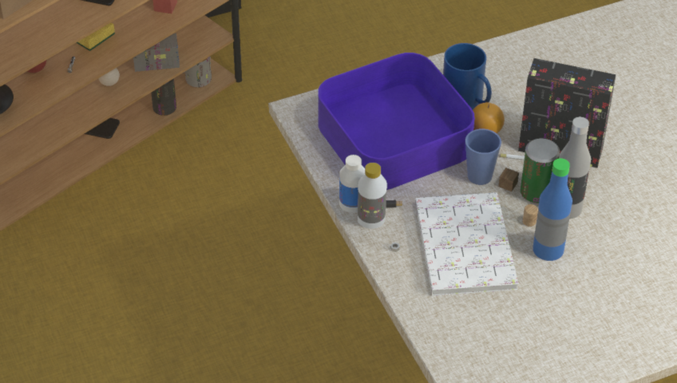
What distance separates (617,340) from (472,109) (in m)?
0.65

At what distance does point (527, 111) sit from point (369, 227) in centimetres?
39.4

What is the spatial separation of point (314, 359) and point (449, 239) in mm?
880

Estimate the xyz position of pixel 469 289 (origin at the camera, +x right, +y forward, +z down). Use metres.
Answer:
(0.243, 2.943, 0.182)

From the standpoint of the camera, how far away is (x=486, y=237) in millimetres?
3023

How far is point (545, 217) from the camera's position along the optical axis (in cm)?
292.7

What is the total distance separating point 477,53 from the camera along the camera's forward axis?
128.67 inches

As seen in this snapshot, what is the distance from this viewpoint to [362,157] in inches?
121.34

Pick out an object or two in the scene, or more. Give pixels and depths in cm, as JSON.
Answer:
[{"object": "cube", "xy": [508, 179], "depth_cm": 311.3}, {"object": "bottle", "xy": [350, 183], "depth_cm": 303.1}]

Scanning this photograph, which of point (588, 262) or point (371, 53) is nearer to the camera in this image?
point (588, 262)

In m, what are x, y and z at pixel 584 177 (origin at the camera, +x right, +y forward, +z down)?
(0.469, 3.008, -0.027)

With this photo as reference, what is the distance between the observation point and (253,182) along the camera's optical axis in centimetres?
420.6

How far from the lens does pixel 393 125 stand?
3255 mm

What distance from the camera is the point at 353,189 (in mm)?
3041

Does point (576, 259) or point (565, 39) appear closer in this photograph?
point (576, 259)

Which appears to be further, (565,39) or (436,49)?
(436,49)

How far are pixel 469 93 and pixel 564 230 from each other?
434 millimetres

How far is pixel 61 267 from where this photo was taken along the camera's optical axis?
13.101ft
